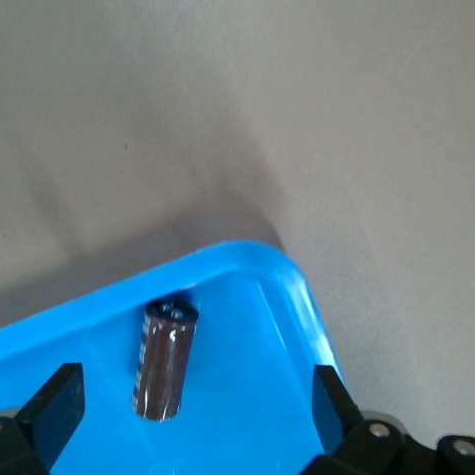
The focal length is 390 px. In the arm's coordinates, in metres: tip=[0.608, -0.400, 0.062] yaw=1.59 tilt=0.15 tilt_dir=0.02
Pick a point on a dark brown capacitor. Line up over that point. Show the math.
Dark brown capacitor: at (166, 359)
Spot straight below the gripper: (205, 318)
Error right in the image ≈ -0.020 m
Error up in the image ≈ -0.011 m
Image right, in the arm's axes = (cos(yaw), sin(yaw)) = (cos(1.59), sin(1.59)) = (-0.019, 1.000)
Image up, in the arm's axes = (-sin(yaw), cos(yaw)) = (-1.000, -0.019)
Move = error right × image right + error up × image up = -0.020 × (-0.019, 1.000) + (-0.011) × (-1.000, -0.019) = (0.011, -0.020) m
Target = tip + move = (0.608, -0.400) + (0.011, -0.020) = (0.619, -0.420) m
Distance to move = √(0.011² + (-0.020)²) = 0.023 m
Lined up before moving (within 0.02 m)? 0.023 ≥ 0.02, so no
